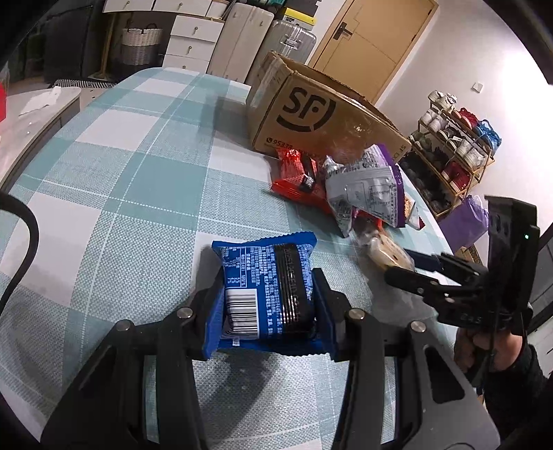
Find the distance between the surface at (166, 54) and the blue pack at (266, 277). ~202.2 cm
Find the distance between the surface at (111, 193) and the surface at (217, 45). ~185.2 cm
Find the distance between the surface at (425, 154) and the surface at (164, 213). ~222.7 cm
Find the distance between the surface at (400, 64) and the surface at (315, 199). ~319.4 cm
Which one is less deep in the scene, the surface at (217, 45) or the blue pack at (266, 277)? the blue pack at (266, 277)
